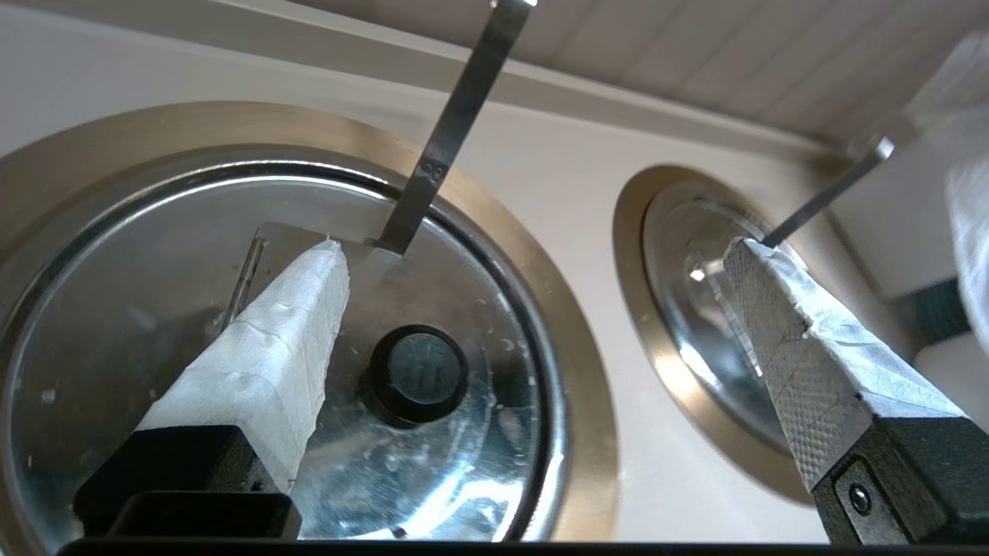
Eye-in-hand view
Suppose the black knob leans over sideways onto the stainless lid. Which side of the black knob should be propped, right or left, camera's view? Left.
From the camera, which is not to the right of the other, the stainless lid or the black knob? The stainless lid.
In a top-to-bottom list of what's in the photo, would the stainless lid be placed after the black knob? No.
